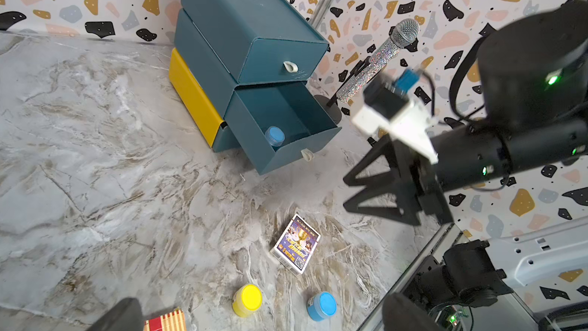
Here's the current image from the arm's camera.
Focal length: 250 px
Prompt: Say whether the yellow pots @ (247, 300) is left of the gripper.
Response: Yep

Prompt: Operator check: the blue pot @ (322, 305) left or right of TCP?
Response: Right

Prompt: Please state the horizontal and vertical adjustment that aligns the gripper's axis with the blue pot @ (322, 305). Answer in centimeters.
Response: Right: 8.9 cm, down: 25.3 cm

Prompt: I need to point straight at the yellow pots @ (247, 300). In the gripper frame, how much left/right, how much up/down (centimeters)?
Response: Left: 1.9 cm, down: 20.8 cm

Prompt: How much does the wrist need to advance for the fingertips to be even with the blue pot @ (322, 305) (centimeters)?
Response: 18.1 cm

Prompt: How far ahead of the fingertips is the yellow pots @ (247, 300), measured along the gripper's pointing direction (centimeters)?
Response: 15.6 cm

